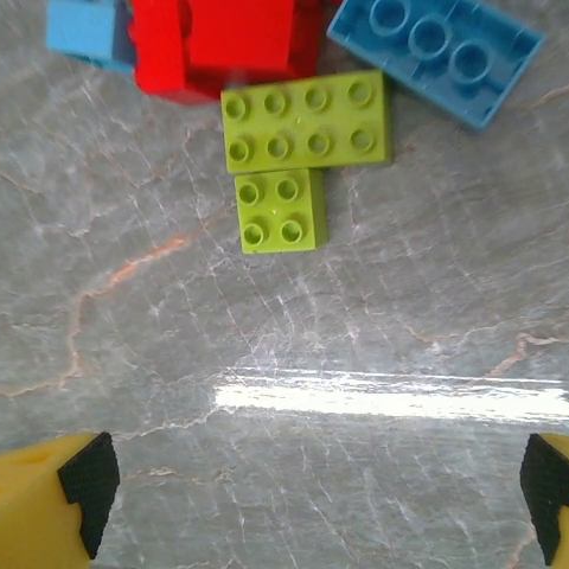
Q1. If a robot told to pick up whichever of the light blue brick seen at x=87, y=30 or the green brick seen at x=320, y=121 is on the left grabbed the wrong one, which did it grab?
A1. the green brick

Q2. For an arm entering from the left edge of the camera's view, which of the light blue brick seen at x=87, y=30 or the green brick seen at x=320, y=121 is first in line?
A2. the light blue brick

